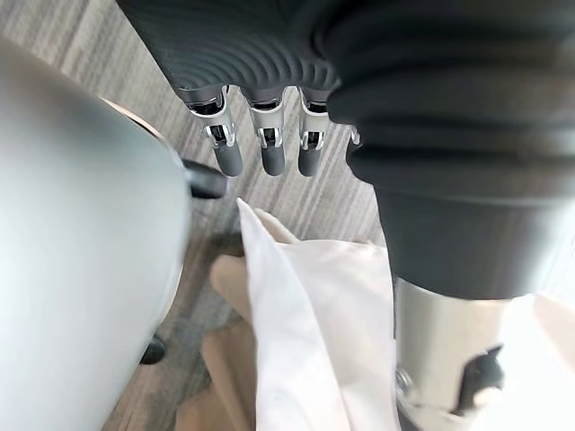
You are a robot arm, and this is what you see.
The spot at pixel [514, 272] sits 6.0 cm from the camera.
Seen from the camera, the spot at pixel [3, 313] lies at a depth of 9.5 cm.
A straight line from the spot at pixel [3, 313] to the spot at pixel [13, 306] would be 0.3 cm long.
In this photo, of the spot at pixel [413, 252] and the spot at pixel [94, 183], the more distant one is the spot at pixel [94, 183].
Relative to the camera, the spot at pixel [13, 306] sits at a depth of 9.7 cm.
